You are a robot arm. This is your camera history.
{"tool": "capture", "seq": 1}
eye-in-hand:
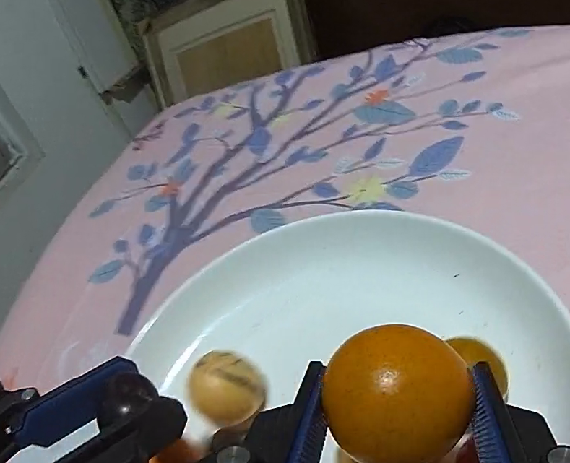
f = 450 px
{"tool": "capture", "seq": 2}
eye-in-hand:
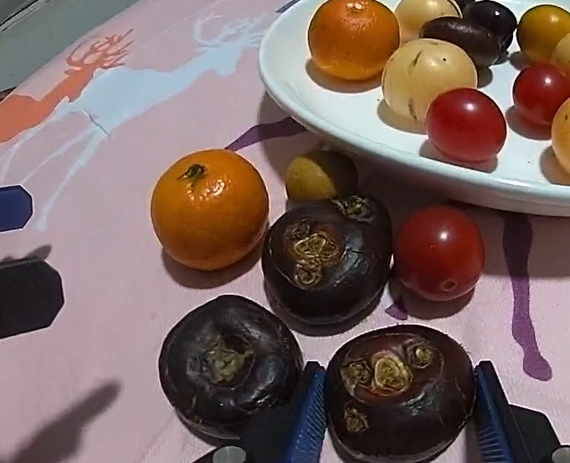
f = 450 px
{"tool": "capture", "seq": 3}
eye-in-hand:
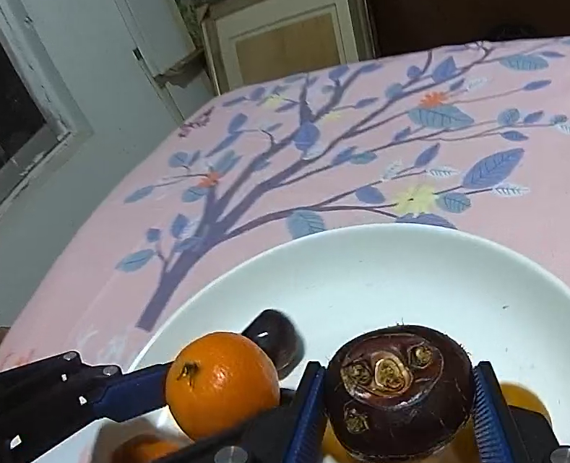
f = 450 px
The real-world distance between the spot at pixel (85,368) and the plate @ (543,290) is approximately 20.7 cm.
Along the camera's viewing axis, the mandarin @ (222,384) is 14.5 cm out.
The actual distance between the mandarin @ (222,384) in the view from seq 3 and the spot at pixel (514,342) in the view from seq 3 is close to 12.4 cm.
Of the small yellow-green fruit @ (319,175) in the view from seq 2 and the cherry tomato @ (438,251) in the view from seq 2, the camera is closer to the cherry tomato.
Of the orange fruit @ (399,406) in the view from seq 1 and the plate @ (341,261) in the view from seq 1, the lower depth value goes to the orange fruit.
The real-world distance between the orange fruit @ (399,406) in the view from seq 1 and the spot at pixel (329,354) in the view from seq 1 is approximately 14.6 cm.
